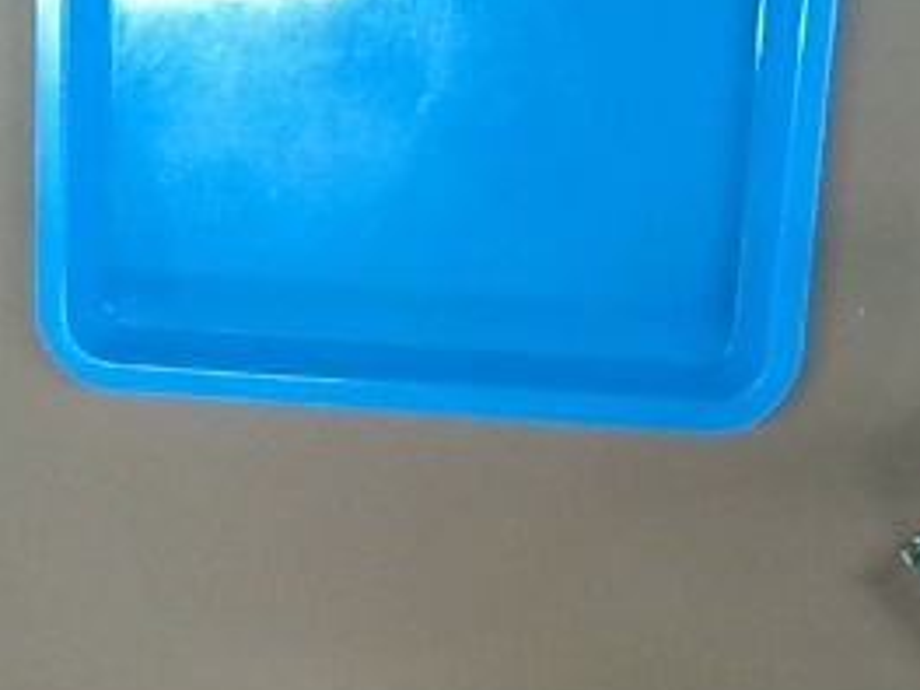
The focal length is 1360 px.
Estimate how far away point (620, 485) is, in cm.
62.1
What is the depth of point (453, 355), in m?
0.610
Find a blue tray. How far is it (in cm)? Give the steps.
Position in the image: (435, 75)
Edges: (40, 71), (823, 116)
Size in the image = √((823 - 40)² + (116 - 71)²) = 784 px
Actual size ≈ 32.9 cm
Distance = focal length × actual size / size in the image = 1360 × 32.9 / 784 = 57.1 cm
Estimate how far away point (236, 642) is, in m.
0.646
